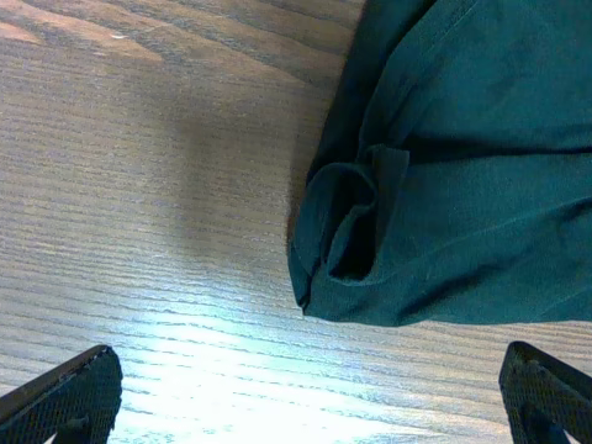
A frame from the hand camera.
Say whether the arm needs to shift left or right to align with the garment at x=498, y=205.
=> Right.
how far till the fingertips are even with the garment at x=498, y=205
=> About 12.4 centimeters.
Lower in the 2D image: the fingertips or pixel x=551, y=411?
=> Pixel x=551, y=411.
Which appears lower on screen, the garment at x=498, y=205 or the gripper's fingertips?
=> The gripper's fingertips.
